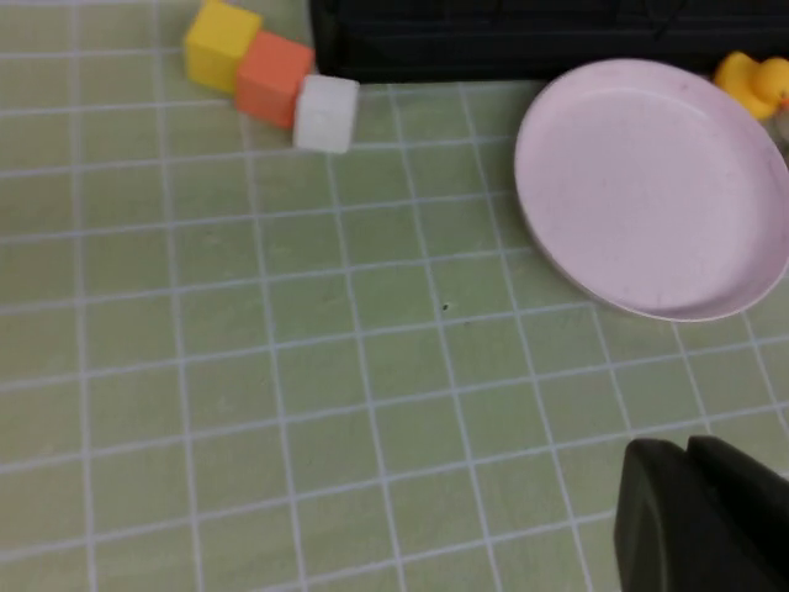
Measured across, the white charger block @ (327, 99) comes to 3 cm.
